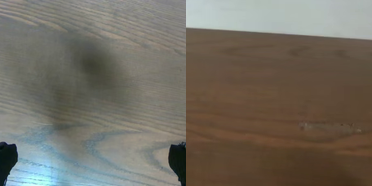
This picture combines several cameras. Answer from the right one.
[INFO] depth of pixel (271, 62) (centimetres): 50
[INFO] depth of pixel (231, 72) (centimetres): 46
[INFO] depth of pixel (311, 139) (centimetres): 34
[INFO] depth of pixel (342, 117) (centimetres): 38
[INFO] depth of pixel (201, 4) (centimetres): 58
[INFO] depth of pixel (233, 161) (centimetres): 31
